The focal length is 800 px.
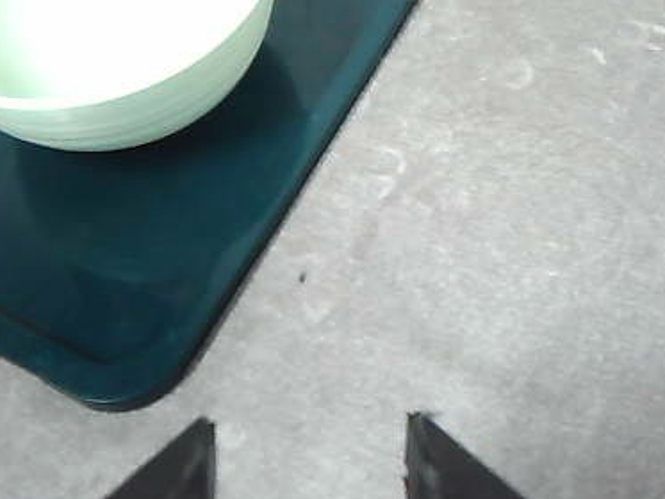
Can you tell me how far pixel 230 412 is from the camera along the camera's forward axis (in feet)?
0.840

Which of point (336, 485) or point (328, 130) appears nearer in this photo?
point (336, 485)

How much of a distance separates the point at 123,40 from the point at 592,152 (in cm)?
18.7

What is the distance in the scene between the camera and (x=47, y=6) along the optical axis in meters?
0.318

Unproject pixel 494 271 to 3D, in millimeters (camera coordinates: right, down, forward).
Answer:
(55, 8, 273)

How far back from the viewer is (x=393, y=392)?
0.255 metres

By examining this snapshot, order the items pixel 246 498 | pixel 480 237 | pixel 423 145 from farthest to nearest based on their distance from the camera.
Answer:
pixel 423 145 → pixel 480 237 → pixel 246 498

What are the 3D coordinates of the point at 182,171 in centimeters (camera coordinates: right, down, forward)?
(-5.6, -2.9, 29.9)

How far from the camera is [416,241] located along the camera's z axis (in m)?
0.281

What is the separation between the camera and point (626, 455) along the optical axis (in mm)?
241

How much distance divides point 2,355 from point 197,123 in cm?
11.1

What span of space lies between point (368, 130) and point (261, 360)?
9.8 centimetres

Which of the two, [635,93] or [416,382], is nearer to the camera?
[416,382]

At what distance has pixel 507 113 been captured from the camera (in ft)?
0.998

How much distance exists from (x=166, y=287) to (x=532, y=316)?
0.122 meters

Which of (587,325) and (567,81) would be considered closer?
(587,325)

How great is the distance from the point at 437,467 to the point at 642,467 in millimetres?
158

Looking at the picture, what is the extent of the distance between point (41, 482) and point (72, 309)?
5.7 centimetres

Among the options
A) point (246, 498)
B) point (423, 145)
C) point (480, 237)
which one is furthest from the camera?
point (423, 145)

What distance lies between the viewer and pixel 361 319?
26.8 cm

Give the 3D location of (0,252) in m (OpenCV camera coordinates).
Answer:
(-0.119, 0.001, 0.287)

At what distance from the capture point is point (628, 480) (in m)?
0.238

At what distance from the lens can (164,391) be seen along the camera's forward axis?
0.846 feet
